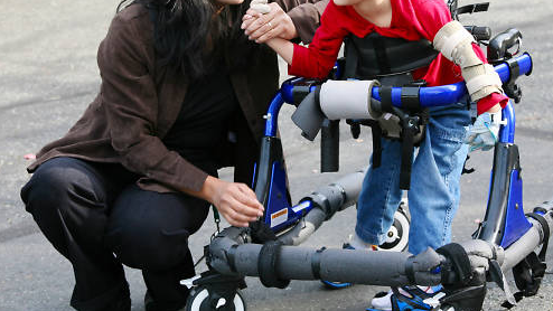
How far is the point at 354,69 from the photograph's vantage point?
754cm

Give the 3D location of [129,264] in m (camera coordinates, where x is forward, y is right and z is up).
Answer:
(7.77, -0.47, -0.35)

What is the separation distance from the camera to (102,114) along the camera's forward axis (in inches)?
319

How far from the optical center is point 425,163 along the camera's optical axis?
755cm

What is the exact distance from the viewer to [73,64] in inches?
594

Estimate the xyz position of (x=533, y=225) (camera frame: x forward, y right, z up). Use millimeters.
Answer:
(7550, 803, -219)

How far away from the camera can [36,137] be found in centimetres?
1252

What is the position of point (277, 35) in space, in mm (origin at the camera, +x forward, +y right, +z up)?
(7680, 2, 383)

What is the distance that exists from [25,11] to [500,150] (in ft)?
36.0

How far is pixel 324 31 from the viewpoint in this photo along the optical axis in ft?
24.7

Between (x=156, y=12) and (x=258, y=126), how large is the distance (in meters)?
0.58

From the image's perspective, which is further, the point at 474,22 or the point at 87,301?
the point at 474,22

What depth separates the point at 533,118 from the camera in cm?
1215

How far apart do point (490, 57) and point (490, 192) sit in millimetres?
442

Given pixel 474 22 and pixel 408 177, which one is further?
pixel 474 22

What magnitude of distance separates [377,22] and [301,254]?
737 millimetres

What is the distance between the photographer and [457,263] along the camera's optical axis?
6854mm

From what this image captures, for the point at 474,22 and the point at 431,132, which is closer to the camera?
the point at 431,132

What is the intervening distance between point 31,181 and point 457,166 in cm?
136

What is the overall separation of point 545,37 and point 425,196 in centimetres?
742

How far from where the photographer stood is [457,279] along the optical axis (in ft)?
22.6
